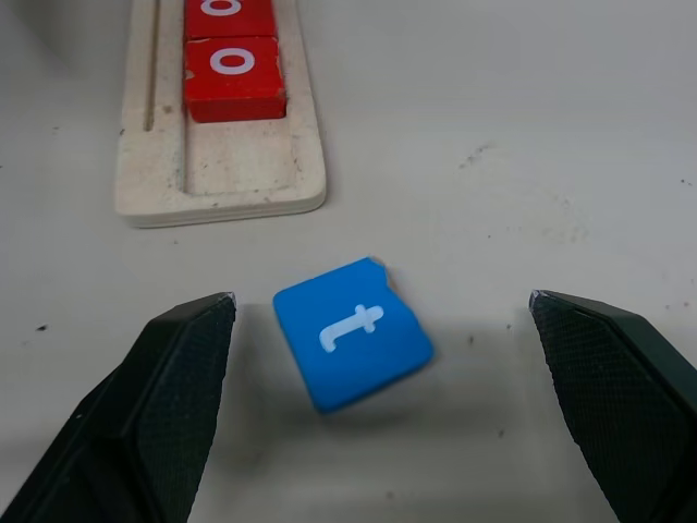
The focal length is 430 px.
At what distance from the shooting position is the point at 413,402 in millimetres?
102

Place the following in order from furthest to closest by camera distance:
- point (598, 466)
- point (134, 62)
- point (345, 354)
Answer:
1. point (134, 62)
2. point (345, 354)
3. point (598, 466)

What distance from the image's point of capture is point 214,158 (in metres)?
0.131

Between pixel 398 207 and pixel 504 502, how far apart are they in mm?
80

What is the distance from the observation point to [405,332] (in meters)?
0.103

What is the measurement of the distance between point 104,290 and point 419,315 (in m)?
0.082

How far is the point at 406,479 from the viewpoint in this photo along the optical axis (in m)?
0.094

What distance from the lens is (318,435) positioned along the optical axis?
97 millimetres

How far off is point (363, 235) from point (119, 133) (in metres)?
0.085

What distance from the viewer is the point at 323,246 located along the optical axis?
0.396 ft

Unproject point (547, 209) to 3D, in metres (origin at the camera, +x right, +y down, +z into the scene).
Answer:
(0.065, -0.016, 0.135)

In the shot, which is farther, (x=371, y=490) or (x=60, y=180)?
(x=60, y=180)

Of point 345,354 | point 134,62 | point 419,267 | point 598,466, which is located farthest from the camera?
point 134,62

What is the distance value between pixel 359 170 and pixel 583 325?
8.0cm

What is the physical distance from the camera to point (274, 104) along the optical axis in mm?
137

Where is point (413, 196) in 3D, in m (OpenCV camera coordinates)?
(0.022, -0.020, 0.133)

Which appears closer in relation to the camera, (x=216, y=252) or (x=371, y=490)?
(x=371, y=490)

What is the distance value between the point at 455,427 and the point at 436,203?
65mm

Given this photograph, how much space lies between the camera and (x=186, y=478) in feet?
0.229

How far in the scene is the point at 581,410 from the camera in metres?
0.081

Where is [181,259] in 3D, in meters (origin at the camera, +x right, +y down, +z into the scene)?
(-0.043, 0.000, 0.115)

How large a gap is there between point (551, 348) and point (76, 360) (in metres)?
0.108

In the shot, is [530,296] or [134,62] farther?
[134,62]
